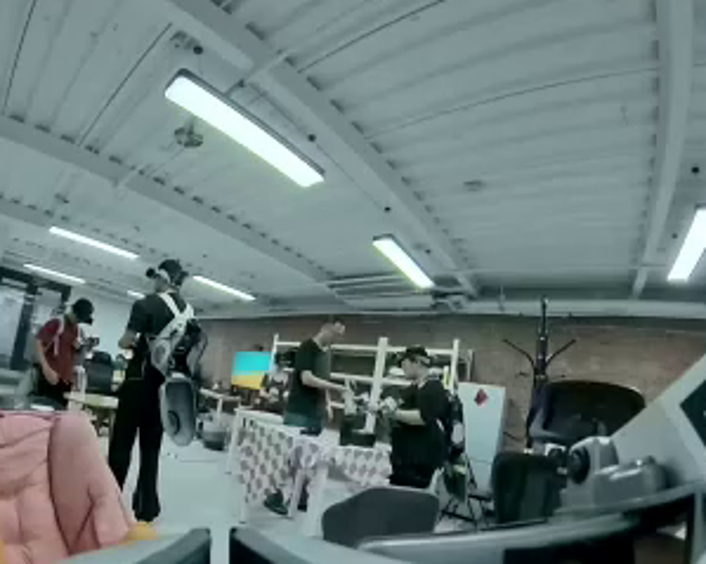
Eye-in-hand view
nearer the camera? the spot at pixel (46, 100) or the spot at pixel (216, 206)
a) the spot at pixel (216, 206)
b) the spot at pixel (46, 100)
b
Work out how far the spot at pixel (430, 140) is from the spot at pixel (478, 473).
a) 11ft
b) 34ft
c) 19ft
a
What's the depth to the spot at pixel (90, 510)?
a) 2ft
b) 7ft
c) 4ft
d) 13ft
a
Tell which is farther away: the spot at pixel (430, 140) or the spot at pixel (478, 473).
a) the spot at pixel (478, 473)
b) the spot at pixel (430, 140)
a
